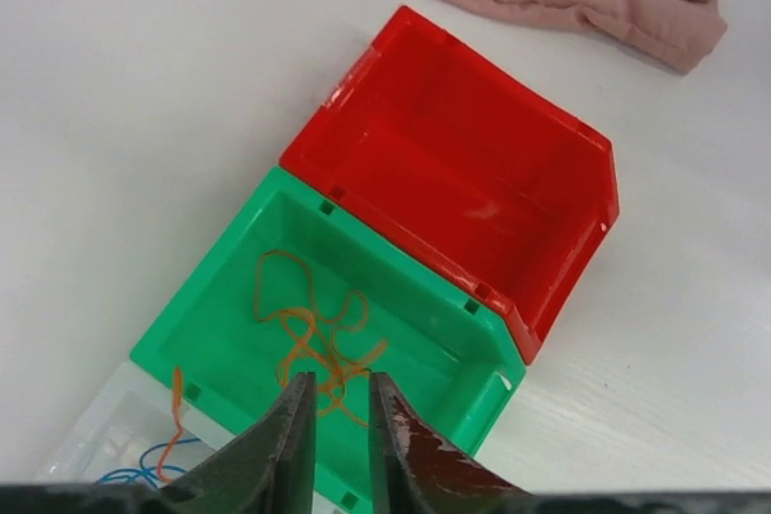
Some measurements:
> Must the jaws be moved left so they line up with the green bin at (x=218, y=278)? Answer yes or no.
yes
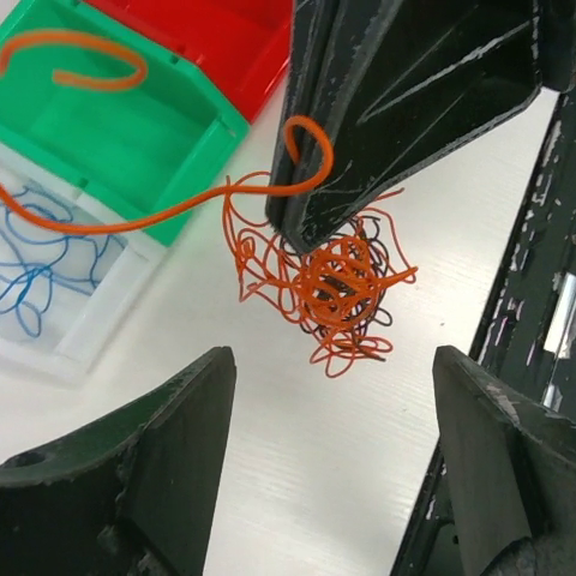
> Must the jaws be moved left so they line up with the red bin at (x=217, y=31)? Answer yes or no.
yes
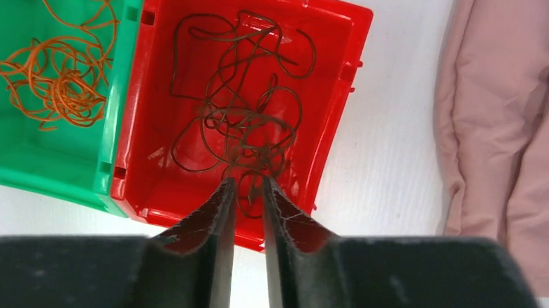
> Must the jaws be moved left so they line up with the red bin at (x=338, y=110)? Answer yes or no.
no
